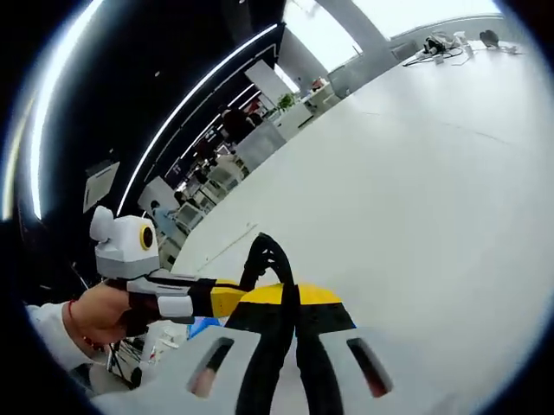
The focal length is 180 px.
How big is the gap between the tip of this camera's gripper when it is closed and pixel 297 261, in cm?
14.1

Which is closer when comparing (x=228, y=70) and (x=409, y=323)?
(x=409, y=323)

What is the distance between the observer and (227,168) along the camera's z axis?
278.0cm

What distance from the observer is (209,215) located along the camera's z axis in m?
1.054

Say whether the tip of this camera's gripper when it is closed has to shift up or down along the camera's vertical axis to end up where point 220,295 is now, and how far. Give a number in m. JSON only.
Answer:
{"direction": "down", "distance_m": 0.031}

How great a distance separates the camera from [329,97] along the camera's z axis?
2.517 m

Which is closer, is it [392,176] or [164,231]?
[392,176]

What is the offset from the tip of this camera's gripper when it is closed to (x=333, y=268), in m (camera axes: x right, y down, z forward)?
(0.047, 0.027, 0.082)

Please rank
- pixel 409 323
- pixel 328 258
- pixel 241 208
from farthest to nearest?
pixel 241 208 → pixel 328 258 → pixel 409 323

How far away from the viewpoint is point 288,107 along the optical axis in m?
3.228

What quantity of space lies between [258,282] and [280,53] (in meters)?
6.265

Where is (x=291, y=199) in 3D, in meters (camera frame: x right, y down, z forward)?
(0.012, -0.005, 0.429)

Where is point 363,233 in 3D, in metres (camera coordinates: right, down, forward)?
(0.099, 0.040, 0.215)

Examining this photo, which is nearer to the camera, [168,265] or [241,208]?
[241,208]

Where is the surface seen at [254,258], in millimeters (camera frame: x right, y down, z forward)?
(-31, 56, 172)

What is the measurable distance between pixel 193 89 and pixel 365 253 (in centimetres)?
432.5

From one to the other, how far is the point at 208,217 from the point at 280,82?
545.3 centimetres

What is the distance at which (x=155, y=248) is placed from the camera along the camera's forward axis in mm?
168

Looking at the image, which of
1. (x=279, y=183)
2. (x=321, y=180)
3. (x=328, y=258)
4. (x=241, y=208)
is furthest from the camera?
(x=241, y=208)

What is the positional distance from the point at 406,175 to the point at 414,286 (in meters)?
0.163

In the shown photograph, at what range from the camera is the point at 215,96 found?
4.600 m

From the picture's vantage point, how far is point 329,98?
2.516 metres

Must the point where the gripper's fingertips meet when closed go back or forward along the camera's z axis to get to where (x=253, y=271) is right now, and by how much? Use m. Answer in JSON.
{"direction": "forward", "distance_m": 0.045}

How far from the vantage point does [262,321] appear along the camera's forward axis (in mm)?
64

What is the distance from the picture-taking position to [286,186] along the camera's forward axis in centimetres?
50.4

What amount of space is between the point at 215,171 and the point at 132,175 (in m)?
2.960

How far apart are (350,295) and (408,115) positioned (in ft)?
1.301
